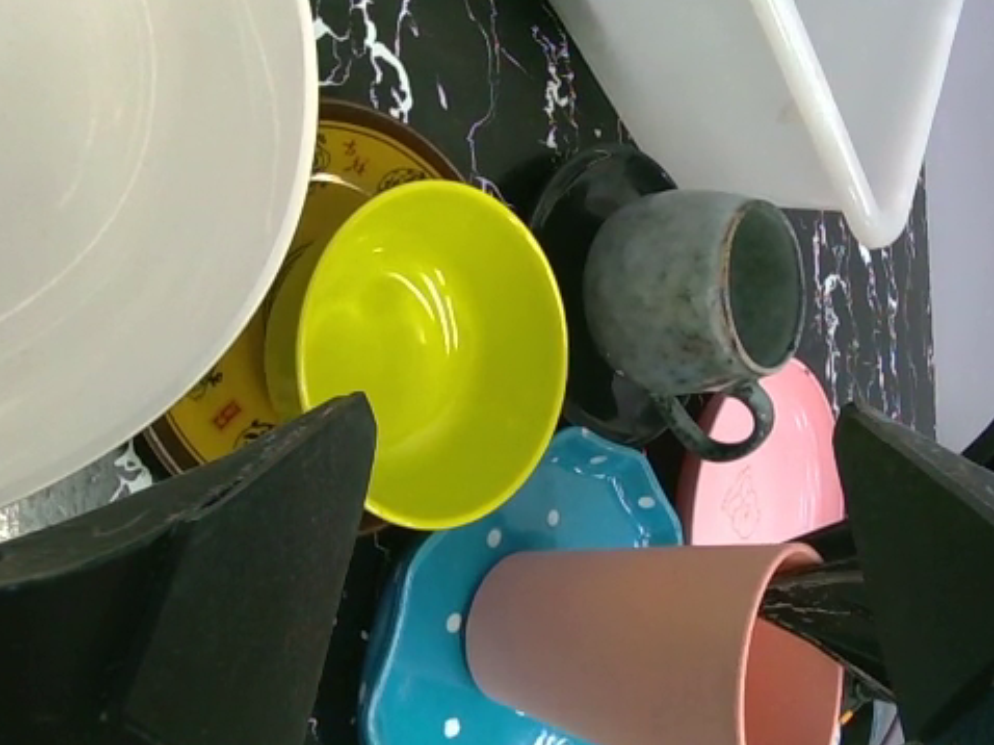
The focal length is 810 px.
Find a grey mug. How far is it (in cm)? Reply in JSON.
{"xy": [691, 273], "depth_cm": 33.7}
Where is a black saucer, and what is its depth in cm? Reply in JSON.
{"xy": [599, 180], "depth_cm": 39.0}
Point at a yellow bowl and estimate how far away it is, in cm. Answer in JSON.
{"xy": [433, 311], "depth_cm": 30.9}
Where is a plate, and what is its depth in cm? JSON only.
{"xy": [437, 741], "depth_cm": 31.2}
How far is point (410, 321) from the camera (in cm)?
30.4
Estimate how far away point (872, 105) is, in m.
0.453
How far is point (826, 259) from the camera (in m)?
0.639
